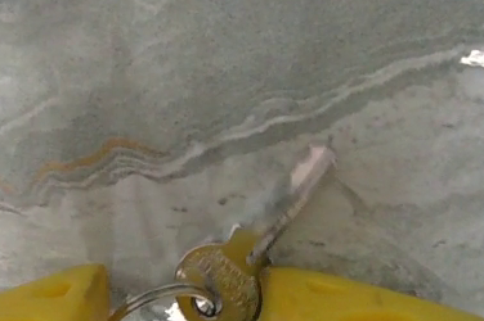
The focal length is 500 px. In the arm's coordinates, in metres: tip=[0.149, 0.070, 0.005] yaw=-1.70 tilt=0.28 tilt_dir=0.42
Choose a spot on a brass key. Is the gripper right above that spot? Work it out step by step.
Brass key: pixel (225, 289)
Going straight down, the gripper lands at: (191, 286)
Gap right in the picture ≈ 0.006 m
Gap up in the picture ≈ 0.001 m
Picture right, in the arm's axes = (cos(yaw), sin(yaw)) = (cos(-1.70), sin(-1.70)) = (-0.129, -0.992)
Picture up, in the arm's axes = (-sin(yaw), cos(yaw)) = (0.992, -0.129)
Move = gap right · picture right + gap up · picture up = 0.006 · (-0.129, -0.992) + 0.001 · (0.992, -0.129) = (0.000, -0.006) m
Target = tip + move = (0.149, 0.070) + (0.000, -0.006) = (0.149, 0.064) m
Distance to move = √(0.000² + (-0.006)²) = 0.006 m
Lined up (within 0.02 m)? 0.006 < 0.02, so yes
